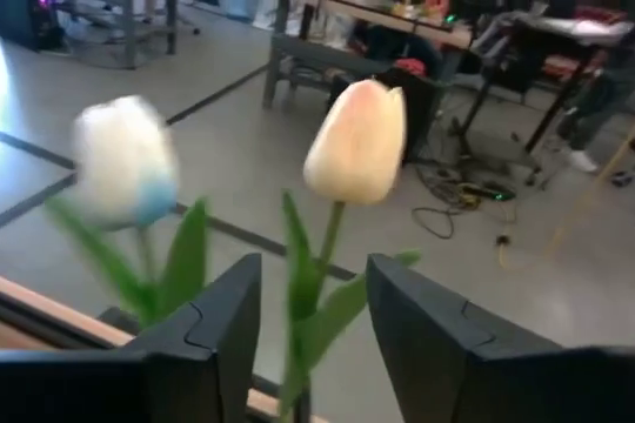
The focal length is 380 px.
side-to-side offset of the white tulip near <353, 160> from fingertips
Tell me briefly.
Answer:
Approximately 0.014 m right.
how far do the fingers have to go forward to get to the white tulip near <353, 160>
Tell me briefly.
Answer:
Something like 0.042 m.
